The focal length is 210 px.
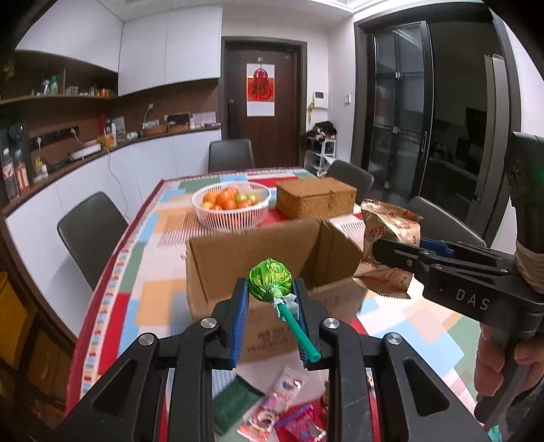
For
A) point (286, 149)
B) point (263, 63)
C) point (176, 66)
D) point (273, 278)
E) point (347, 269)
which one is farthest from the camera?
point (286, 149)

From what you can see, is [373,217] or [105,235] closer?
[373,217]

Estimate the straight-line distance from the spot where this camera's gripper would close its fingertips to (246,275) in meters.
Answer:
0.241

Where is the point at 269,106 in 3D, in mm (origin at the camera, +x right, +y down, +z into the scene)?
(2, -1475, 2155)

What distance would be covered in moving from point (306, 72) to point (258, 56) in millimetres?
596

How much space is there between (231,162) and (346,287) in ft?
5.295

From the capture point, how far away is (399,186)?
4.886 ft

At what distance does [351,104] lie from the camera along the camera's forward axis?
66.18 inches

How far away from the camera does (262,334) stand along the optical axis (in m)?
0.229

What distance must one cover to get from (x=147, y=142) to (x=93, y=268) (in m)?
1.492

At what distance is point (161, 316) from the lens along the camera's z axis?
33.8 centimetres

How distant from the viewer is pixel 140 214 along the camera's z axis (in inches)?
27.95

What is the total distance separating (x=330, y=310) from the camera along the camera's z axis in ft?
0.817

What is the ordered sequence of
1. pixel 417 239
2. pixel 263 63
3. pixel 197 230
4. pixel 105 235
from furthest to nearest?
pixel 263 63, pixel 105 235, pixel 197 230, pixel 417 239

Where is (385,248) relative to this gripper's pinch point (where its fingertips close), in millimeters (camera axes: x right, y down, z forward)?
(85, -23, 6)

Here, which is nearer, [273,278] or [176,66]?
[273,278]

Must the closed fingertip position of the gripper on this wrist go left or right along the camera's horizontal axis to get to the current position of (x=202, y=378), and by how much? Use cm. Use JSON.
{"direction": "left", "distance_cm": 2.1}

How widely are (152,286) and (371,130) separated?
2.072m

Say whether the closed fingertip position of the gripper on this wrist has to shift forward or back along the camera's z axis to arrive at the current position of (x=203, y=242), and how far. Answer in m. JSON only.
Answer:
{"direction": "forward", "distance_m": 0.174}

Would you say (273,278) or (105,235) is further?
(105,235)

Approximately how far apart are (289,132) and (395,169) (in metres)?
1.402

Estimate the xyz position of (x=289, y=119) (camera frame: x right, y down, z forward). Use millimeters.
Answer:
(243, -1363, 2295)

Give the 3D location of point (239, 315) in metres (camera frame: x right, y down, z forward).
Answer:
(-0.013, 0.037, 0.087)

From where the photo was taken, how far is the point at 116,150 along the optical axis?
1.246 m

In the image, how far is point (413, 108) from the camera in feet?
3.597

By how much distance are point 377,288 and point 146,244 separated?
0.590 meters

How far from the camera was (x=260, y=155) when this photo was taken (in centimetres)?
245.6
